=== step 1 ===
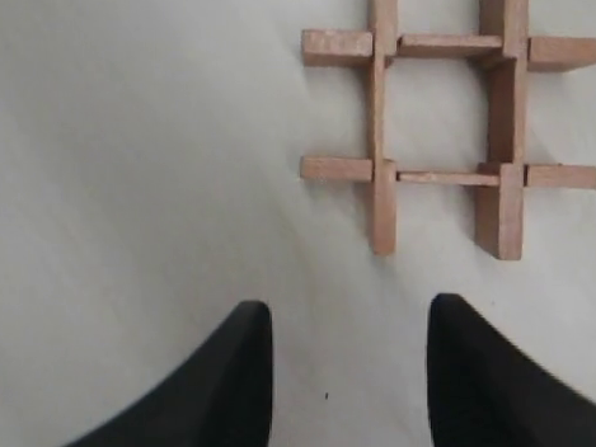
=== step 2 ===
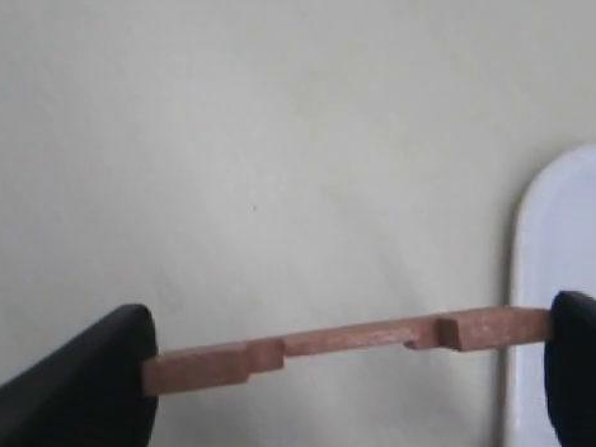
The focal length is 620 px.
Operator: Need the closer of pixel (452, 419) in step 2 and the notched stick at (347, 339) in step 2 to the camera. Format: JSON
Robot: {"value": "notched stick at (347, 339) in step 2"}
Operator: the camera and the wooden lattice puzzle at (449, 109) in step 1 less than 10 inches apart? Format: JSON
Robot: {"value": true}
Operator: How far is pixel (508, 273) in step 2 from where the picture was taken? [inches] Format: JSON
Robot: {"value_in": 8}
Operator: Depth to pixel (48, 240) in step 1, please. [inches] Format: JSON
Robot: {"value_in": 7}
